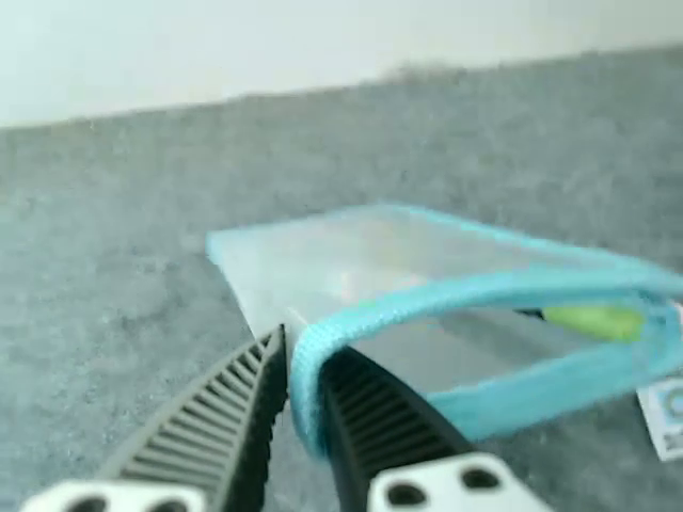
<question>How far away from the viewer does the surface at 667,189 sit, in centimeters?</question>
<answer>roughly 25.2 centimeters</answer>
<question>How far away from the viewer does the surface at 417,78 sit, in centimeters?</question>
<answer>roughly 34.7 centimeters</answer>
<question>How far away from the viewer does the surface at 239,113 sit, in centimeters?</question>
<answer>roughly 36.0 centimeters</answer>
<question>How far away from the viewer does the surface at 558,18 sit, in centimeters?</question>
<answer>roughly 35.3 centimeters</answer>
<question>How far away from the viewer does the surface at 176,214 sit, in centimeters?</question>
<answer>roughly 30.2 centimeters</answer>
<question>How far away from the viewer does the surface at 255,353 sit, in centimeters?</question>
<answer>roughly 11.4 centimeters</answer>
